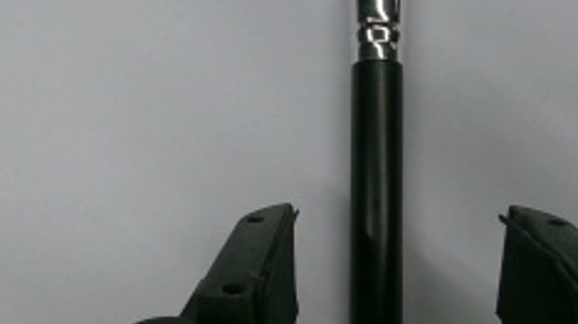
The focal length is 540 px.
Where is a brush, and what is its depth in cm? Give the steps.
Pixel: (376, 216)
Edges: (352, 165), (402, 165)
Apparent size = 402 − 352 = 50 px
Real size ≈ 1.1 cm
Depth = focal length × real size / apparent size = 540 × 1.1 / 50 = 11.9 cm
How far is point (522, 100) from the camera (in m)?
0.129
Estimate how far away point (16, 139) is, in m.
0.129
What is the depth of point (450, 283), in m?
0.126
